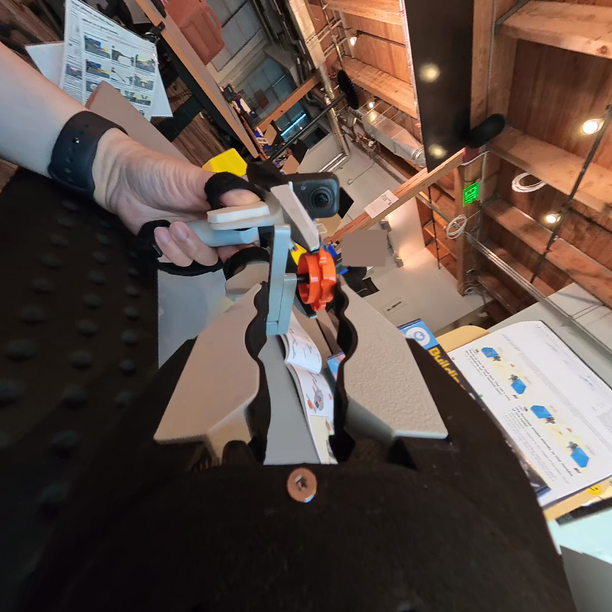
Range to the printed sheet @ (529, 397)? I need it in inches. ~19.9 inches
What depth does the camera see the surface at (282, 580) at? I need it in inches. ~1.5 inches
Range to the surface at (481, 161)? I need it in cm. ~363.5 centimetres
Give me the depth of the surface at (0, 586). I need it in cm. ~8.2 centimetres
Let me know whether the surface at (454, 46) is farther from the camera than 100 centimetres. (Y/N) Y
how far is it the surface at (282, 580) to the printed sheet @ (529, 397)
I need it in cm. ~66.0 centimetres
